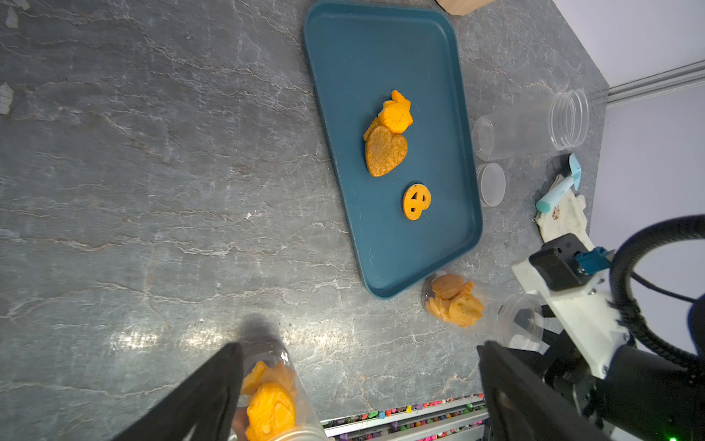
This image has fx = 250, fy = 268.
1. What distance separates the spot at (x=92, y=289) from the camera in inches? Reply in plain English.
From the viewpoint of this photo, the spot at (x=92, y=289) is 7.0 inches away.
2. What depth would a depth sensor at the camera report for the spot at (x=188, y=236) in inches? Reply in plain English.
The camera is separated from the spot at (x=188, y=236) by 8.1 inches.
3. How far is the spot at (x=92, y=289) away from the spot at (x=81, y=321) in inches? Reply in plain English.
The distance from the spot at (x=92, y=289) to the spot at (x=81, y=321) is 0.9 inches.
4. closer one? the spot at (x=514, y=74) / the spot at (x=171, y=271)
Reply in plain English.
Of the spot at (x=514, y=74) and the spot at (x=171, y=271), nearest the camera position is the spot at (x=171, y=271).
